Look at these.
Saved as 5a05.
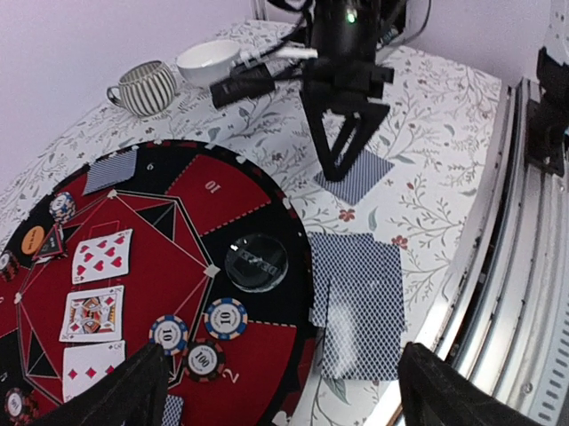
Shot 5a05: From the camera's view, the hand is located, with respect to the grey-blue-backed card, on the left.
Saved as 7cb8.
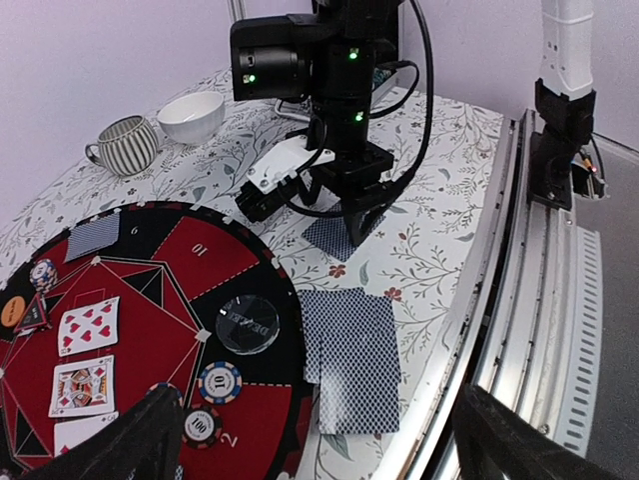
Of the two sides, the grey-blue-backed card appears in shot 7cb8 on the left.
